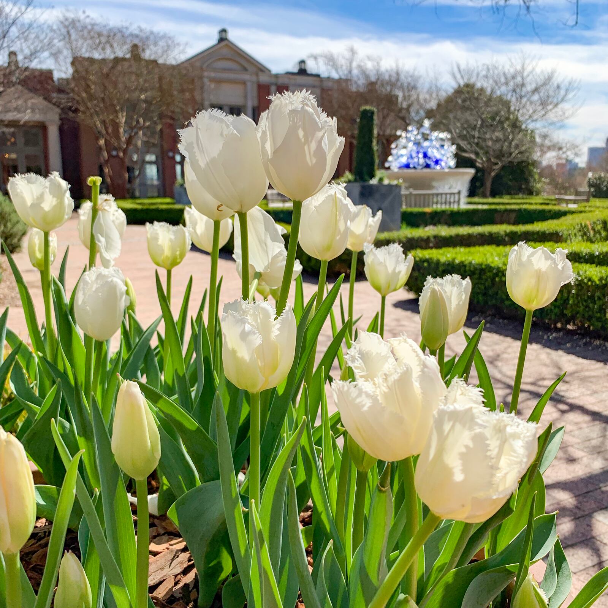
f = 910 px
The camera sees the white tulip at (388, 396) at a depth of 64.8 cm.
A straight line from the white tulip at (388, 396) to the tulip stem at (254, 456) would be 11.2 cm long.
Seen from the camera, of the tulip stem at (254, 456) and the spot at pixel (564, 498) the further one is the spot at pixel (564, 498).
Relative to the camera, the spot at pixel (495, 465) sits at a depth of 64.3 cm.
The spot at pixel (491, 431) has a depth from the camera of 64.3 cm.
